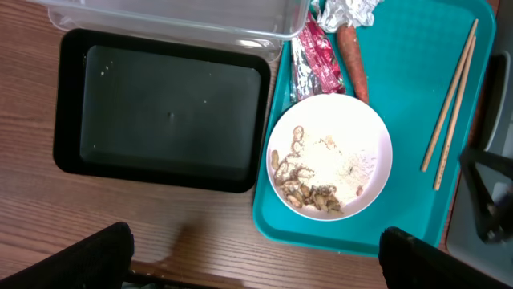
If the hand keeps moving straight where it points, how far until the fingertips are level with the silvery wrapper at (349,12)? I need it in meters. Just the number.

0.322

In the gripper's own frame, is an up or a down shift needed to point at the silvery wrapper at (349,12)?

up

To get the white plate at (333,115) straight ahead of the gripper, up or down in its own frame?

down

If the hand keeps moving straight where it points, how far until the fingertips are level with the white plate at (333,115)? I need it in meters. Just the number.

0.293

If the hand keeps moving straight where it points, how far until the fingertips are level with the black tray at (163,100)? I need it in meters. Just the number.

0.294

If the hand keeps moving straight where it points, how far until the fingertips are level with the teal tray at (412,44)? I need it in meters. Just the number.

0.346

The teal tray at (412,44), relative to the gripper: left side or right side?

right

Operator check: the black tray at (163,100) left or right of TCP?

left

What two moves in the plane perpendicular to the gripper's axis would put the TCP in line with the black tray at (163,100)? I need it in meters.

0.136 left and 0.035 down

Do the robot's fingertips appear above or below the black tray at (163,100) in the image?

below

